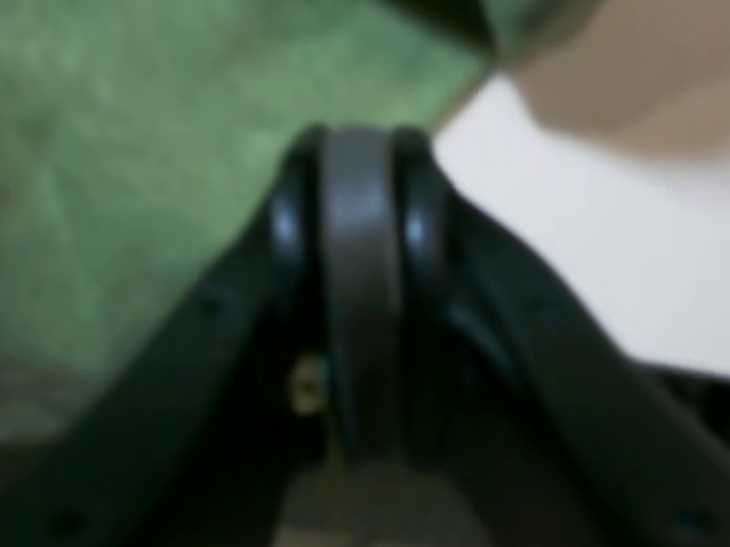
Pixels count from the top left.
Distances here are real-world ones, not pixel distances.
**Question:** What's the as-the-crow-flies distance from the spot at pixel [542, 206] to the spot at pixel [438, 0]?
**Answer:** 41 millimeters

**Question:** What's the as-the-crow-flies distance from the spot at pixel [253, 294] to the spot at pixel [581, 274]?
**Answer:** 80 millimeters

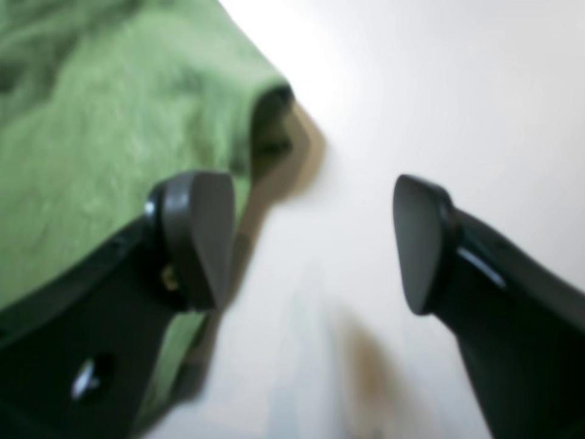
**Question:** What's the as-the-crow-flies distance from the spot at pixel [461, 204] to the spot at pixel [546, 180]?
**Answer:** 41 millimeters

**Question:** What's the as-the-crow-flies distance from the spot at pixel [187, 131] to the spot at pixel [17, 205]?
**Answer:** 150 millimeters

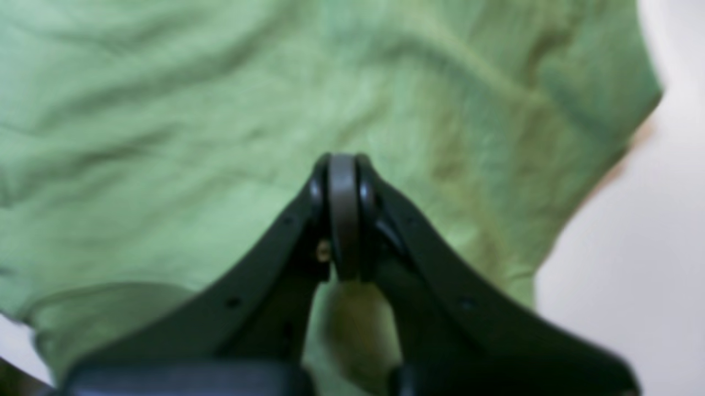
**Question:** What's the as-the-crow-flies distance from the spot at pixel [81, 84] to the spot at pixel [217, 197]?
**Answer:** 79 millimeters

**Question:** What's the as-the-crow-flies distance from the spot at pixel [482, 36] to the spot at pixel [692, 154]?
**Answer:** 112 millimeters

